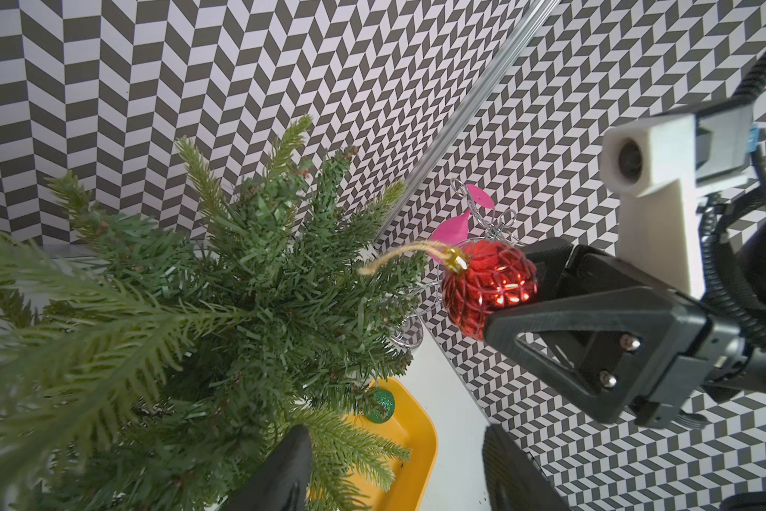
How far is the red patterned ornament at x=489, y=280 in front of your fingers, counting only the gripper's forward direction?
7.1 centimeters

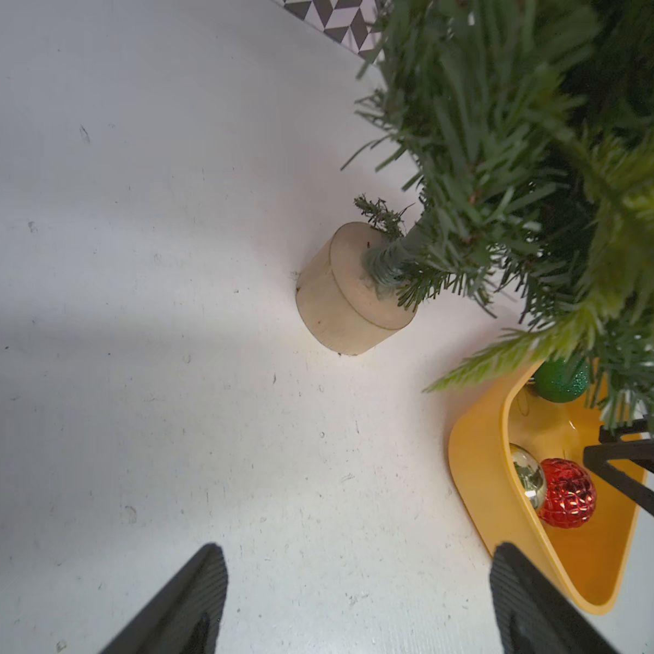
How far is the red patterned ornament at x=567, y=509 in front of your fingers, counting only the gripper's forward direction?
16.6 centimeters

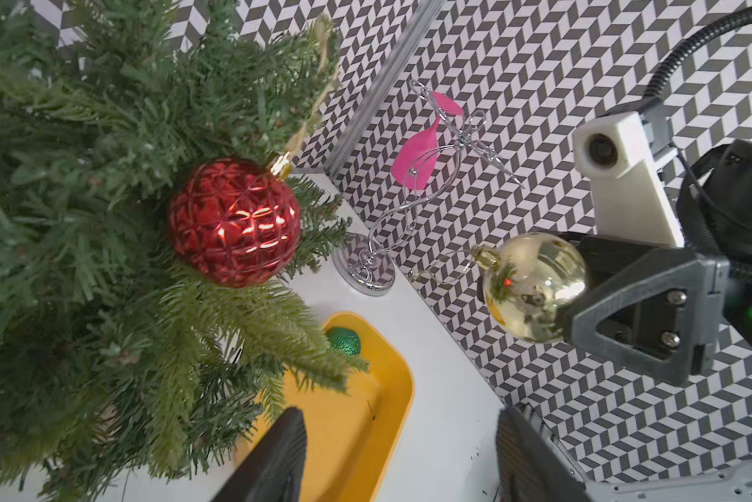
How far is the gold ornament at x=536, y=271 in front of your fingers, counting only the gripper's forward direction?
8.4 centimeters

